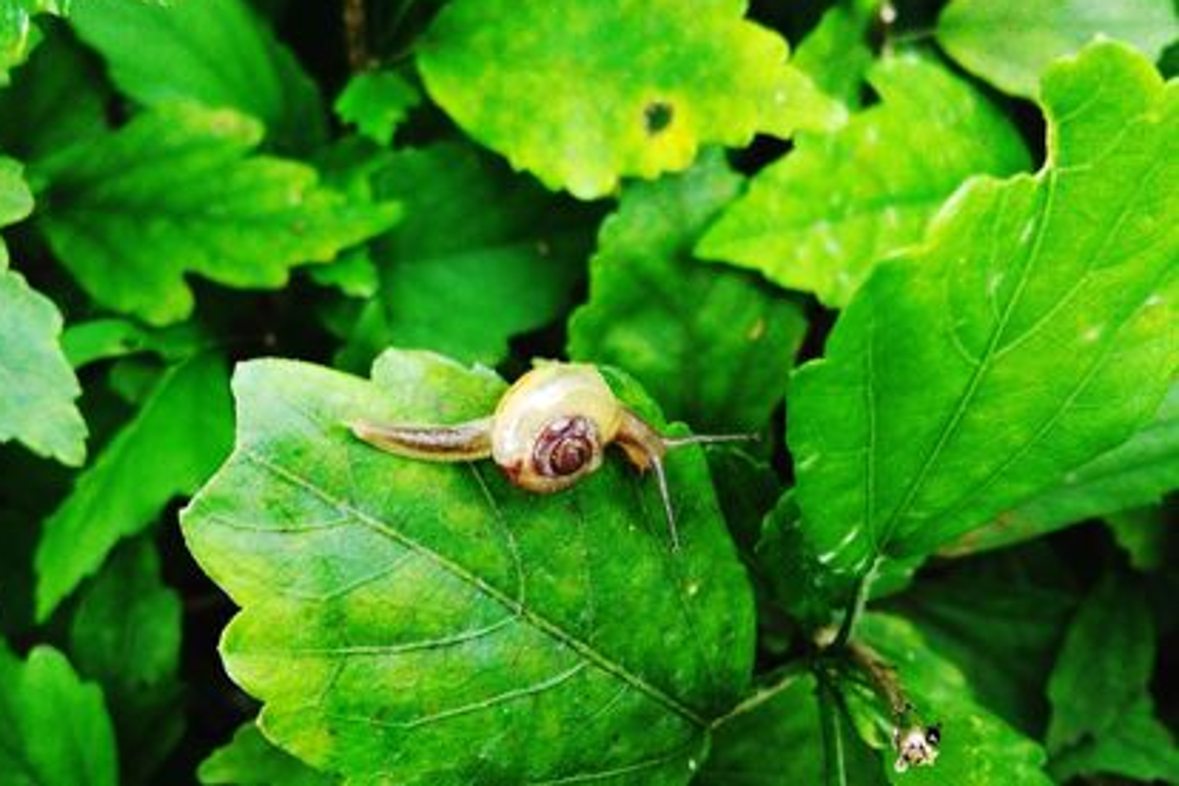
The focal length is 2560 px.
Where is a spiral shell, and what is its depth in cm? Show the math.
Location: (553, 425)
Edge pixels: (508, 477), (599, 374)
Apparent span = sqrt((599 - 508)^2 + (477 - 374)^2) = 137 px
Physical span: about 1.3 cm
Depth = focal length * physical span / apparent span = 2560 * 1.3 / 137 = 24.3 cm
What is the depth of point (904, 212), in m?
0.279
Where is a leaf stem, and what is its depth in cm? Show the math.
Location: (855, 608)
Edge pixels: (835, 650), (878, 556)
Apparent span = sqrt((878 - 835)^2 + (650 - 556)^2) = 103 px
Physical span: about 1.0 cm
Depth = focal length * physical span / apparent span = 2560 * 1.0 / 103 = 24.9 cm
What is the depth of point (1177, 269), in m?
0.234
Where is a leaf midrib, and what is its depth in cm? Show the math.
Location: (485, 588)
Edge pixels: (246, 451), (707, 724)
Apparent span = sqrt((707 - 246)^2 + (724 - 451)^2) = 536 px
Physical span: about 5.1 cm
Depth = focal length * physical span / apparent span = 2560 * 5.1 / 536 = 24.4 cm
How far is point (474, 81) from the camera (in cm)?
29.0
